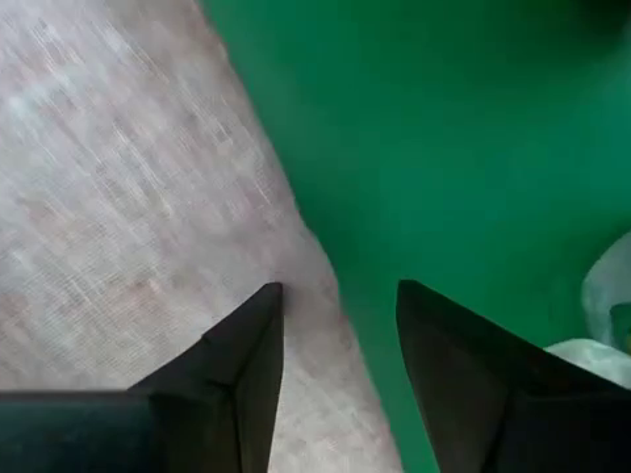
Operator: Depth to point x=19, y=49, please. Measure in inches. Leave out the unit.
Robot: 3
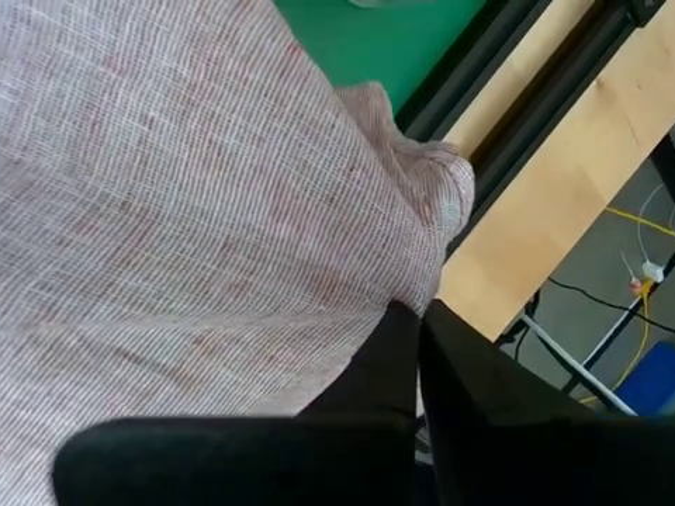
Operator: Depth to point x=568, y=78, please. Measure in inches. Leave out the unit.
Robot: 10
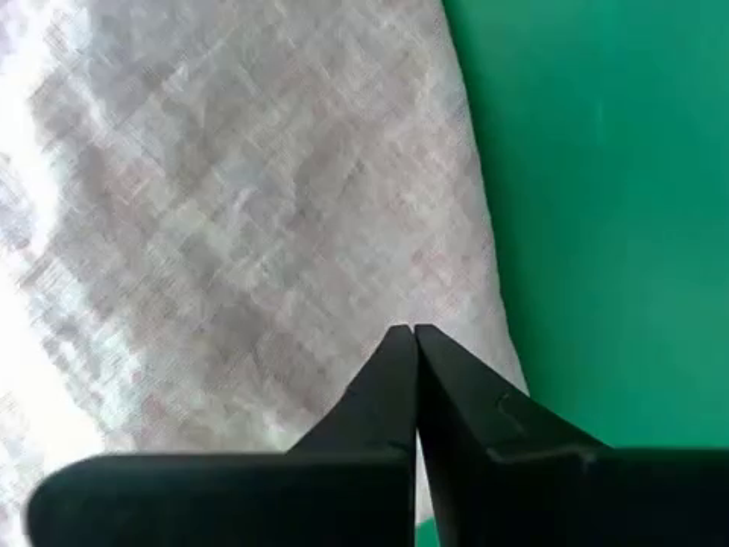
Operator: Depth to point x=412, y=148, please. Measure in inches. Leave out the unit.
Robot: 6
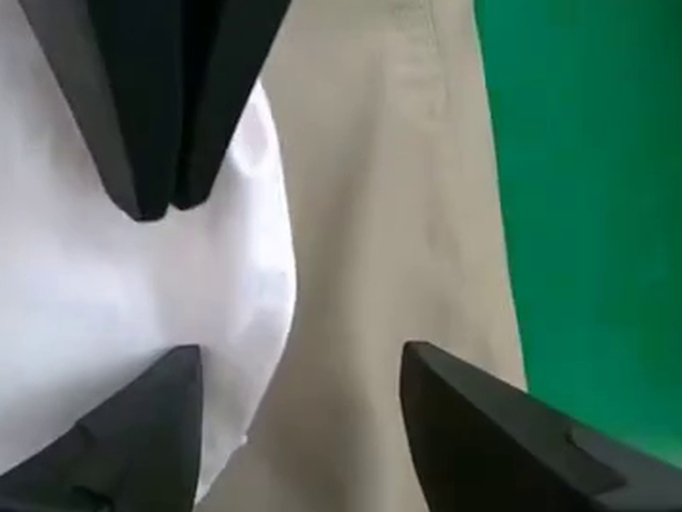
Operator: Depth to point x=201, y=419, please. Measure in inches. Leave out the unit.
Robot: 4
